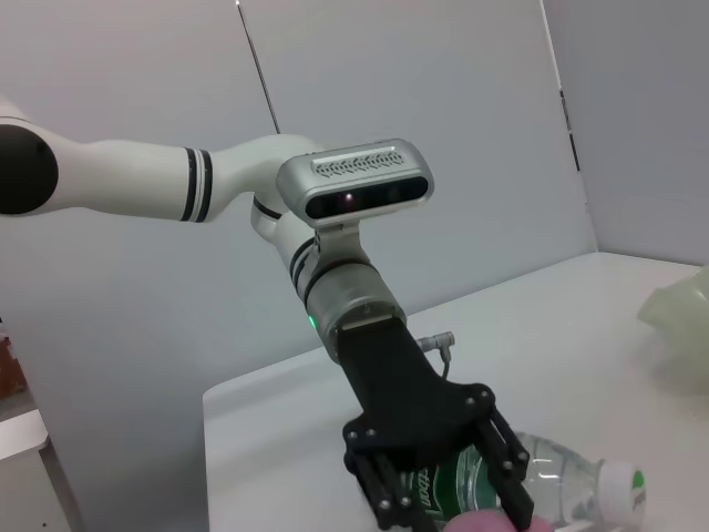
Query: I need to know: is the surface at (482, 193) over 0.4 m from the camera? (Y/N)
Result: Y.
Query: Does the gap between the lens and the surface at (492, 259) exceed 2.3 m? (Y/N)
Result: N.
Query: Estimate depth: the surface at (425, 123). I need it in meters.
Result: 0.919 m.
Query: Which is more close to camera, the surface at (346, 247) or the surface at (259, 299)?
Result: The surface at (346, 247).
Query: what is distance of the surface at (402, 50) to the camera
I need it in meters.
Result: 0.897 m.
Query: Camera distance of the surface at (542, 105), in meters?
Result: 0.952 m.
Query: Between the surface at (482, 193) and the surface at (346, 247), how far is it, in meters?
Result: 0.506 m.
